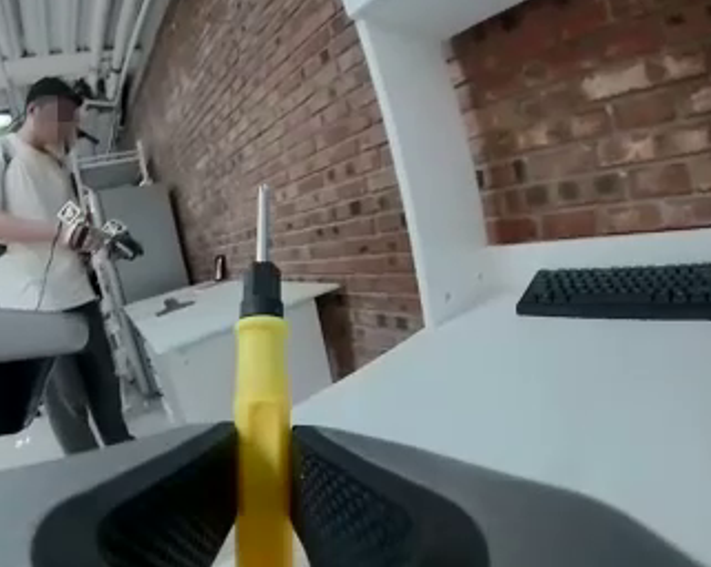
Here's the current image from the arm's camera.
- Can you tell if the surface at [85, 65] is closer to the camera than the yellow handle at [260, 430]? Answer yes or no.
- No.
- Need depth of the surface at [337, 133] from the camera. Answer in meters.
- Depth: 0.962 meters.
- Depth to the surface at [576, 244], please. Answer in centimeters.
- It's 57.2 centimeters away.
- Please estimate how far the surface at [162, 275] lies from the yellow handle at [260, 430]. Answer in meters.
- They're about 2.352 meters apart.
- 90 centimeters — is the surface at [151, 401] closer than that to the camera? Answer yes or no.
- No.
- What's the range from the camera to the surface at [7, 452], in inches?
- 47.3 inches.
